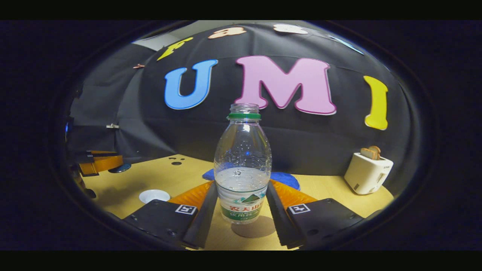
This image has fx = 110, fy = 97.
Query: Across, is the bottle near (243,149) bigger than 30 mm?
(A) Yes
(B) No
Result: A
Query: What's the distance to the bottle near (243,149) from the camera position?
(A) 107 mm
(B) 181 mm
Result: A
